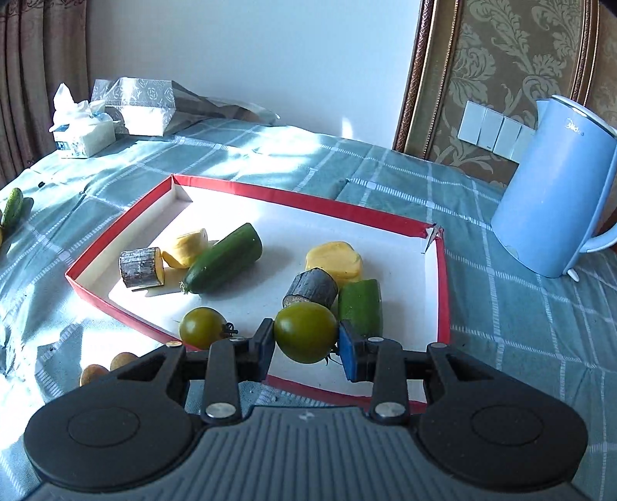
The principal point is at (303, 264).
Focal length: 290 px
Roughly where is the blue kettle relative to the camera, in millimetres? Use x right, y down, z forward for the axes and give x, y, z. (311, -53, 271)
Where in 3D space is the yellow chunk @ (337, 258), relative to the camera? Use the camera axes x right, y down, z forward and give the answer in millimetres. (27, 2, 243)
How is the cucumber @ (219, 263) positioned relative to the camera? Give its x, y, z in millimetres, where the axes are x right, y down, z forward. (-69, 6, 226)
